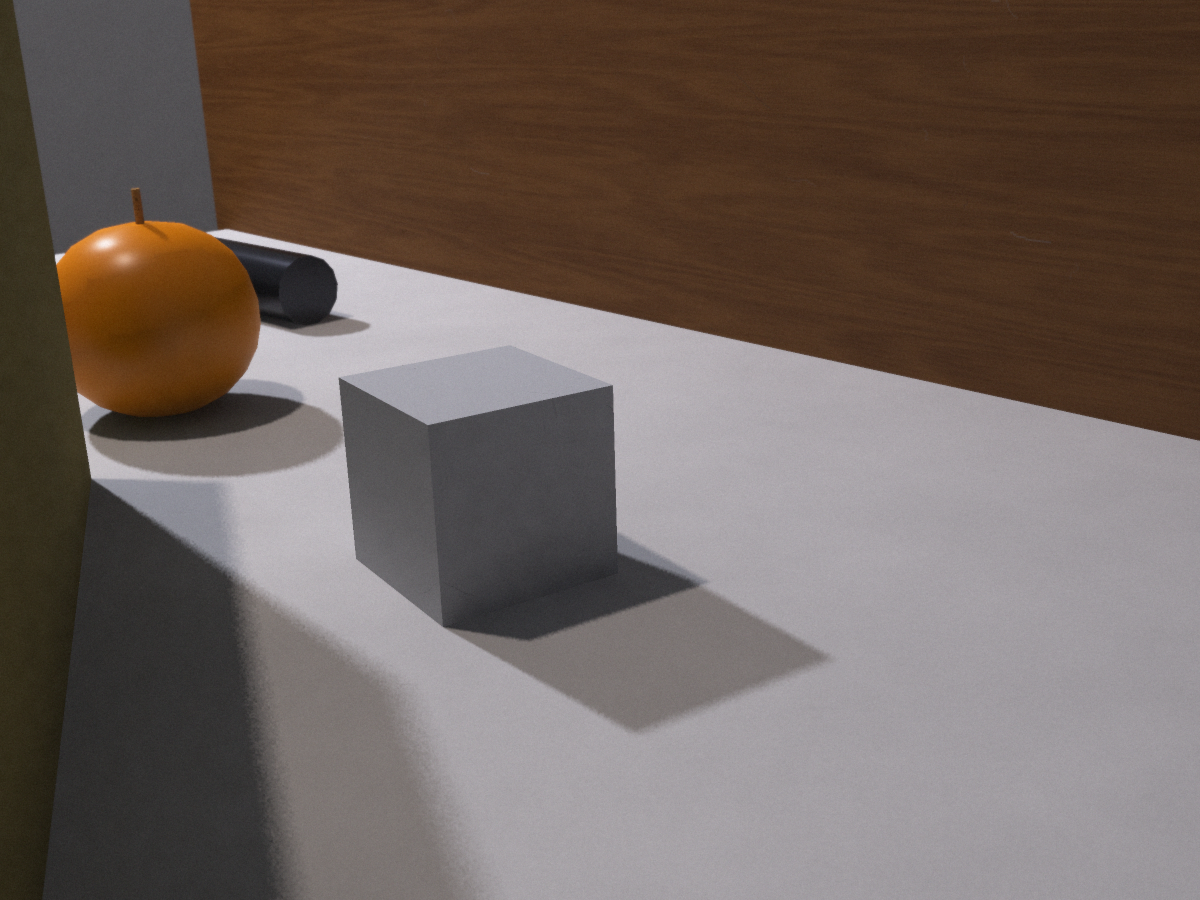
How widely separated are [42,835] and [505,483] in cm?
10.5

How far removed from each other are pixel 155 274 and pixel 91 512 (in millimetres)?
78

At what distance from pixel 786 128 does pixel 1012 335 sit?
10.2cm

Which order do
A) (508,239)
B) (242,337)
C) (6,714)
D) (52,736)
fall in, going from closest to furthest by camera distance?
1. (6,714)
2. (52,736)
3. (242,337)
4. (508,239)

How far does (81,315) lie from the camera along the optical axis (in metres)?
0.369

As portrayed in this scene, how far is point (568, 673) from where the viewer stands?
9.53 inches

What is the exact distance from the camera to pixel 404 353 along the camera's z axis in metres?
0.464

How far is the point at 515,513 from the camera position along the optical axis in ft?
0.866

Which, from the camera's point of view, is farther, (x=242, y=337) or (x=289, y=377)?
(x=289, y=377)

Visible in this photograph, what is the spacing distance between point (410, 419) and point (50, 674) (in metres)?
0.078

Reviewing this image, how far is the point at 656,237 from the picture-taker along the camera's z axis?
0.486m

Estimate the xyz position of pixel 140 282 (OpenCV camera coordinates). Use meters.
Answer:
(-0.128, -0.047, 0.369)

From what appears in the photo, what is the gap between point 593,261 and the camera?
51.5 centimetres

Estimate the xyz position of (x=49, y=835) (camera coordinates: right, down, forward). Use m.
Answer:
(-0.083, 0.058, 0.199)

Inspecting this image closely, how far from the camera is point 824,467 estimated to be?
0.342 m

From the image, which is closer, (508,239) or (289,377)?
(289,377)

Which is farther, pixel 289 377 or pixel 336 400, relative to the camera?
pixel 289 377

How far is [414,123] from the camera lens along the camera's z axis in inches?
22.81

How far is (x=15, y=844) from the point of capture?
0.558ft

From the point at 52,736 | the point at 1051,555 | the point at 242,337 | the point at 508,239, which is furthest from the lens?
the point at 508,239

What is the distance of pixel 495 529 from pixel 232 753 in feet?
0.224

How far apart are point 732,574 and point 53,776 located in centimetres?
13.7

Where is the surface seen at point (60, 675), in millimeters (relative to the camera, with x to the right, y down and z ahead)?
(-96, 40, 236)
